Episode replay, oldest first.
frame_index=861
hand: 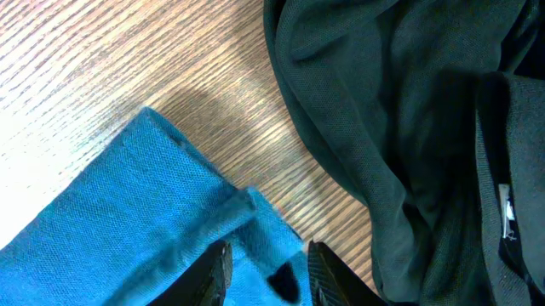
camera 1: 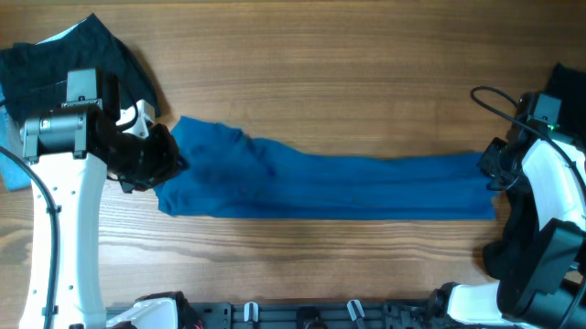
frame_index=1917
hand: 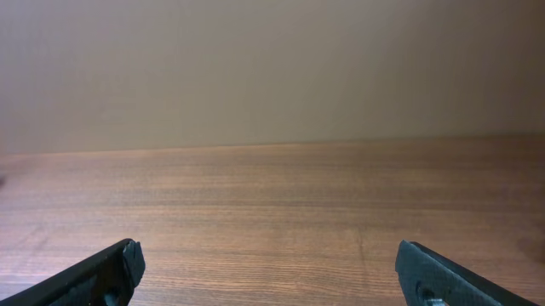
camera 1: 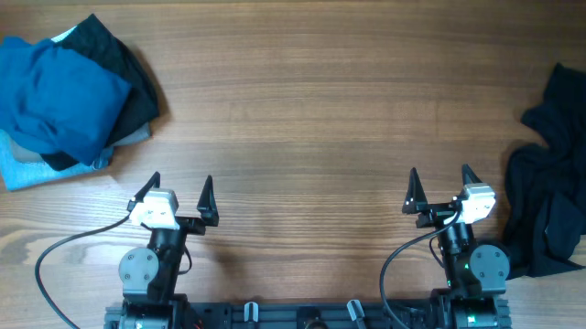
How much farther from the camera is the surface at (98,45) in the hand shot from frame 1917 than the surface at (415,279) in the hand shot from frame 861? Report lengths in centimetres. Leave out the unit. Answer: 39.7
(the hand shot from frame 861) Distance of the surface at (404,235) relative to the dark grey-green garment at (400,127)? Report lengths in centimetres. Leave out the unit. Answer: 5.9
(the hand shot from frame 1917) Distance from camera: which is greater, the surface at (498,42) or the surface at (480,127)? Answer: surface at (480,127)
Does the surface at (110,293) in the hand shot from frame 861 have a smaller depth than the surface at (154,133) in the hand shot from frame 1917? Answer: yes
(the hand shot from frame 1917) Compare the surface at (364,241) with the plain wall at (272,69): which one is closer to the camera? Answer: surface at (364,241)
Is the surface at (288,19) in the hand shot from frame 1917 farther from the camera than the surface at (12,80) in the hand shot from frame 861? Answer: yes
